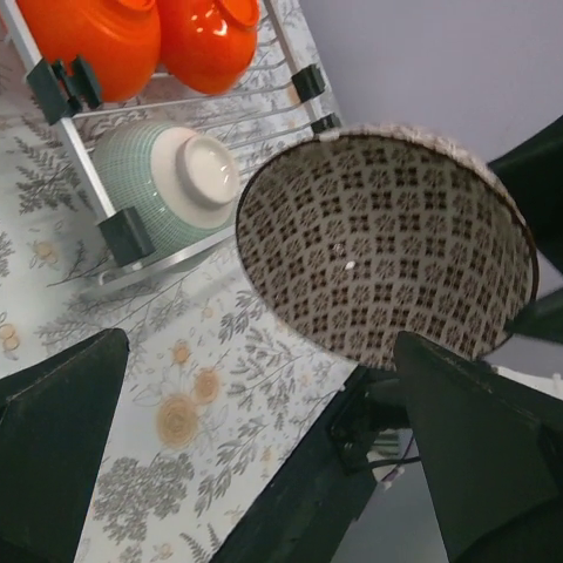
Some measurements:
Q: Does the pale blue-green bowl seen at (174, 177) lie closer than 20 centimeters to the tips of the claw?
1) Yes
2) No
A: 1
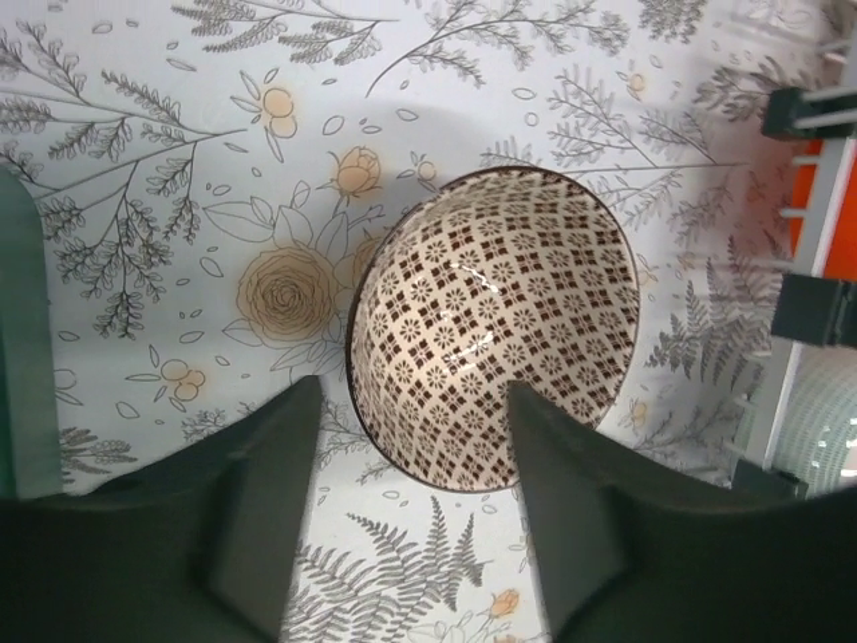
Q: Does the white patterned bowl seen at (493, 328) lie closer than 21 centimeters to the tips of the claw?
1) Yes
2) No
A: 1
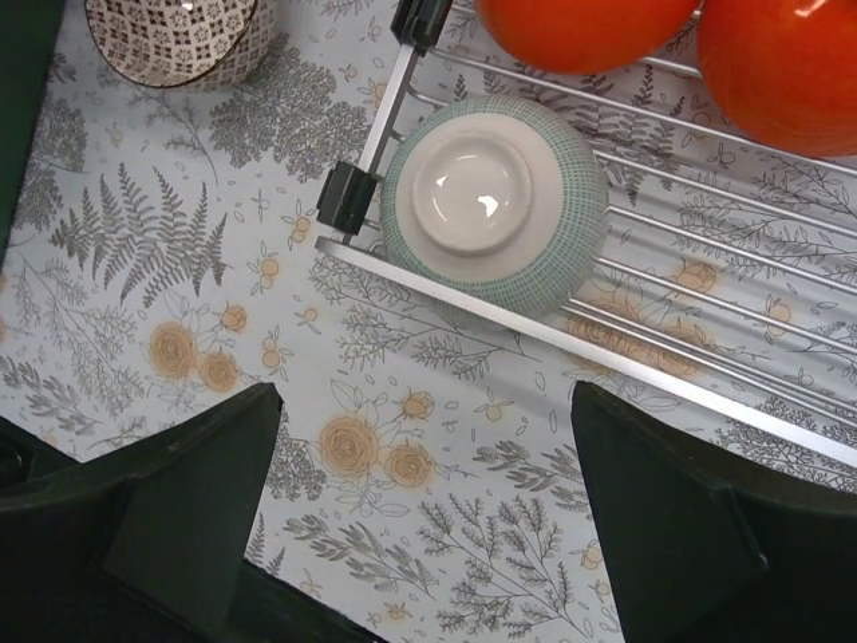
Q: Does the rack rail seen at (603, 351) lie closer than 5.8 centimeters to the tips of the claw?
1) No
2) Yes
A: 1
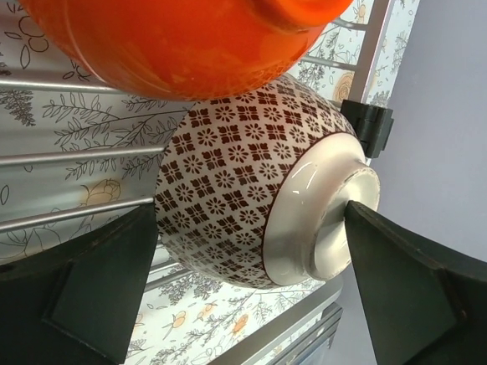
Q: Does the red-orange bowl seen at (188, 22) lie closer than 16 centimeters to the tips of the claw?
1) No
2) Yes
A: 2
